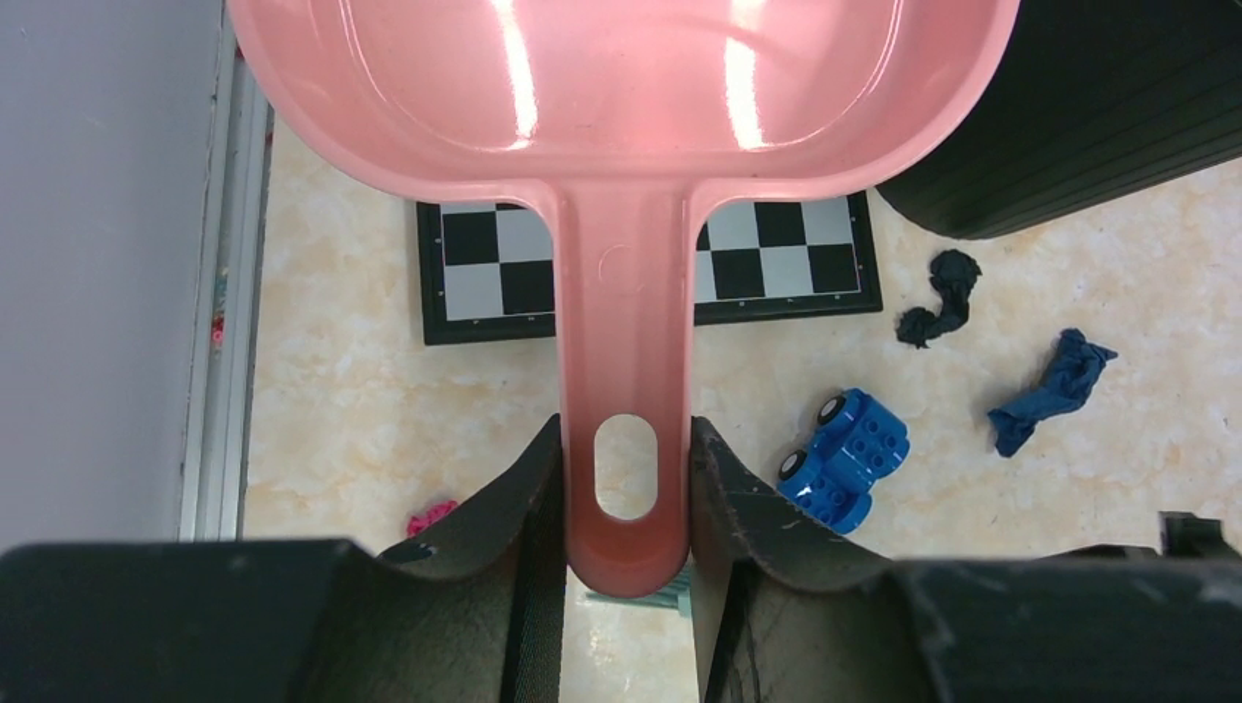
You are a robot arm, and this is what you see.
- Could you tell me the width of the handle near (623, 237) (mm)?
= 25
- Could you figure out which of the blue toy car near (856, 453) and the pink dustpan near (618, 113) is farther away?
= blue toy car
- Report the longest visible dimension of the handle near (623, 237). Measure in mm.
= 82
